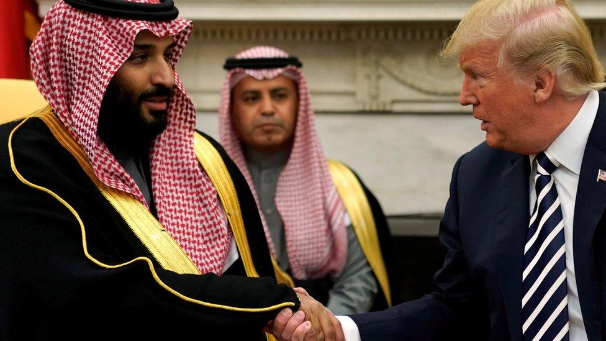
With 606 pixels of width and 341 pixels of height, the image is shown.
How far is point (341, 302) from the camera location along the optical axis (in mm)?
4316

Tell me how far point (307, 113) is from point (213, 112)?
96cm

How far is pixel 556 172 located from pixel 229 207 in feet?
3.56

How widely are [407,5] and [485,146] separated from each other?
217 cm

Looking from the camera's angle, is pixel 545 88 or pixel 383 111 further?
pixel 383 111

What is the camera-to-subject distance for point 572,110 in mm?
2680

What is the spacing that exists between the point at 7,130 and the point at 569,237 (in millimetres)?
1688

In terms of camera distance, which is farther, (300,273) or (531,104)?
(300,273)

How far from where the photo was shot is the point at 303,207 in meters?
4.54

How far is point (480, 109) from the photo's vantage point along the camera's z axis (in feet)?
9.19

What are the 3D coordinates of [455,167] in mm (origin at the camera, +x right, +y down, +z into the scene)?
(501, -10, 3084)

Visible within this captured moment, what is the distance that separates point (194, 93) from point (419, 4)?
139cm

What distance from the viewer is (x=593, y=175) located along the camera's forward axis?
102 inches

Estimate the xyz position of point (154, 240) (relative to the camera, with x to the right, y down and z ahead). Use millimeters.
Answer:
(-454, 212, 2861)

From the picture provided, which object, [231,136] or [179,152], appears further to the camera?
[231,136]

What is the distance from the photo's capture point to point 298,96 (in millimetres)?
4773

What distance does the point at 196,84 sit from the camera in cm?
544

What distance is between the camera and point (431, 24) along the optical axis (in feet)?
17.1

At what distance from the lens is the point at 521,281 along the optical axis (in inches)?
107

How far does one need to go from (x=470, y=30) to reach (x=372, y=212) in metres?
1.94

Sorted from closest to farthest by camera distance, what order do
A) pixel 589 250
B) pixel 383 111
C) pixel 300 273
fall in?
pixel 589 250, pixel 300 273, pixel 383 111

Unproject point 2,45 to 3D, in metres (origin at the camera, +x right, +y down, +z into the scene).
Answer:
(-1.49, -0.62, 4.65)

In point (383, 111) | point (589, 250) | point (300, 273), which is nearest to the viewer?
point (589, 250)
